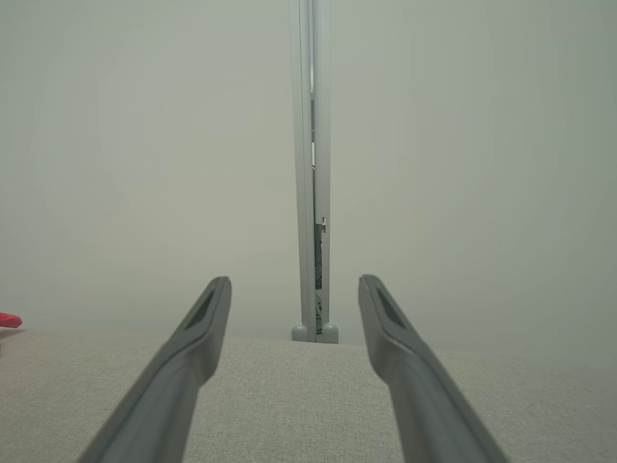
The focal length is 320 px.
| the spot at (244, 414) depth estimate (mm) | 302 |
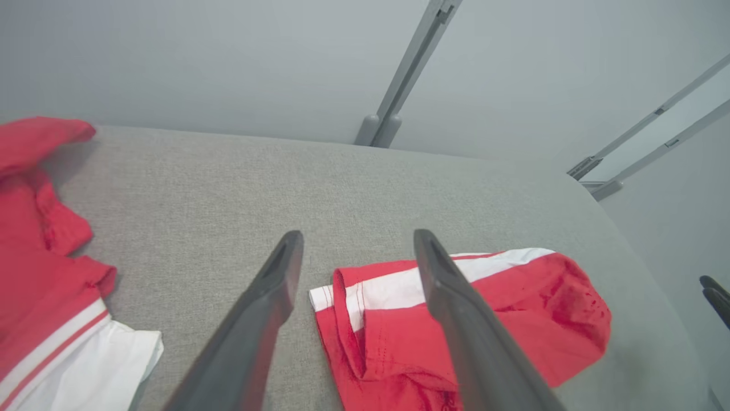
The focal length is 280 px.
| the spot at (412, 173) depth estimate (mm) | 425 |
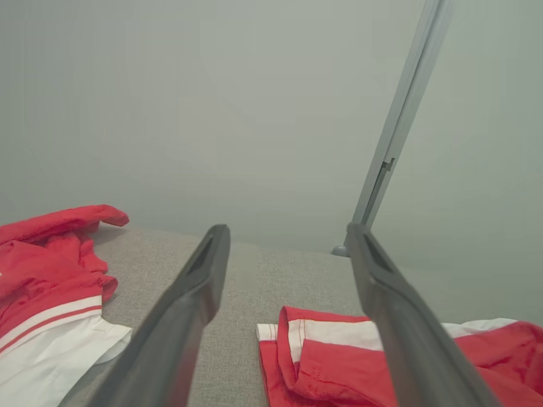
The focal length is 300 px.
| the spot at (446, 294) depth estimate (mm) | 438 |
